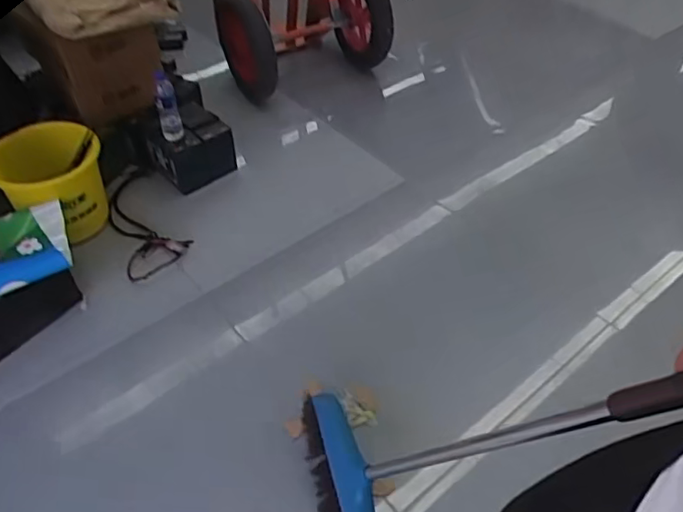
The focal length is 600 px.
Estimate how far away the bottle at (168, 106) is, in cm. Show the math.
Edges: (158, 70), (175, 142)
Real size: about 21.7 cm
Apparent size = sqrt((175 - 158)^2 + (142 - 70)^2) = 74 px
Distance = focal length * real size / apparent size = 600 * 21.7 / 74 = 175.9 cm
